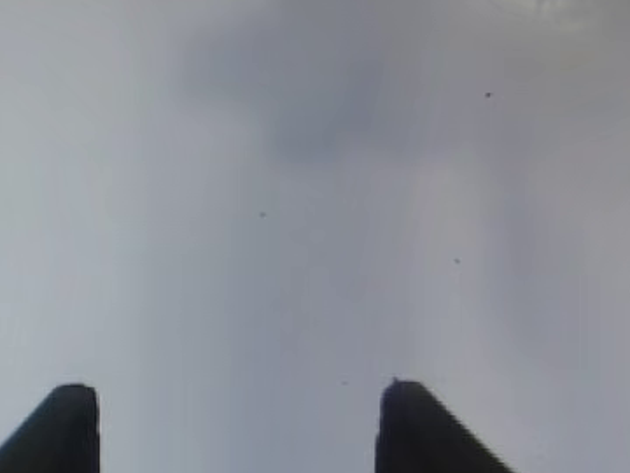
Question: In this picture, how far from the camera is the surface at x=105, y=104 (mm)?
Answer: It's roughly 285 millimetres from the lens.

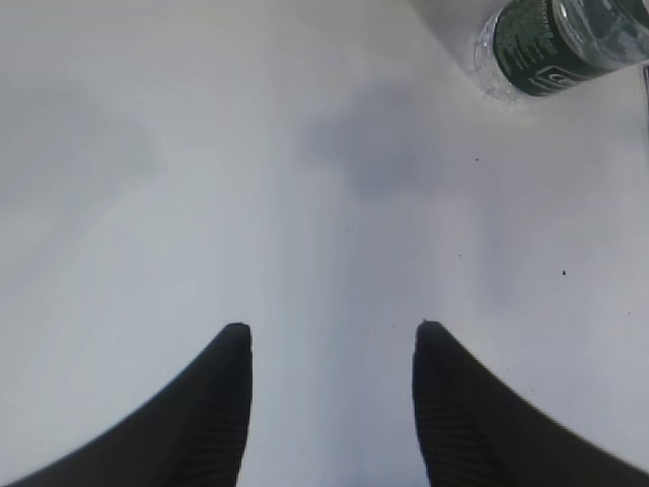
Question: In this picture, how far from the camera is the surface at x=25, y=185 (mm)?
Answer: It's roughly 273 millimetres from the lens.

